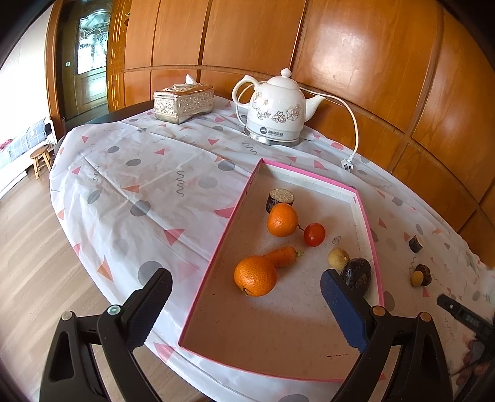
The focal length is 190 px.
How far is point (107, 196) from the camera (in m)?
0.238
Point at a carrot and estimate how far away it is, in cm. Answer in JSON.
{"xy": [282, 257], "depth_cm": 19.3}
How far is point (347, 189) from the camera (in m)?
0.305
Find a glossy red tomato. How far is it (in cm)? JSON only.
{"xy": [315, 231], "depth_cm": 21.9}
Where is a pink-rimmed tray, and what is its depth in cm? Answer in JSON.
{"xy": [286, 332], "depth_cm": 15.3}
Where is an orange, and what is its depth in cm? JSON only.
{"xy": [282, 221], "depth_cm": 21.2}
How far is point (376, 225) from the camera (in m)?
0.294
